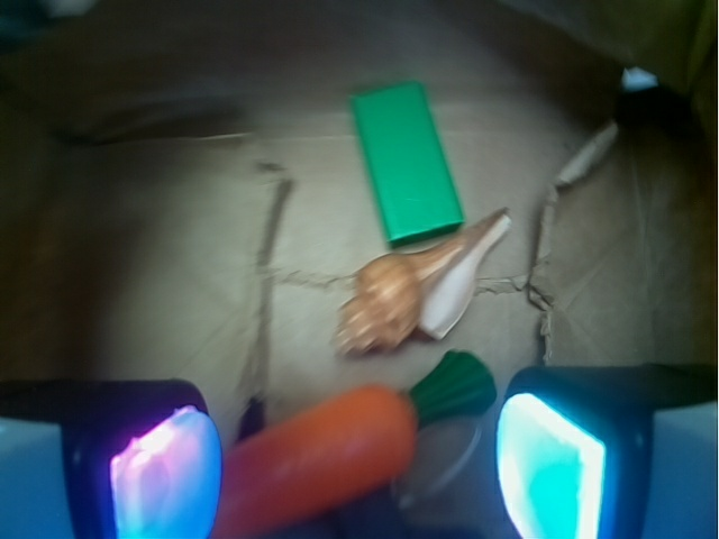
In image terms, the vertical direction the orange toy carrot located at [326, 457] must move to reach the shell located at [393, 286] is up.
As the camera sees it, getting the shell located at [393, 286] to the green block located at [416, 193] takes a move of 0.011m to the right, 0.034m up and 0.021m forward.
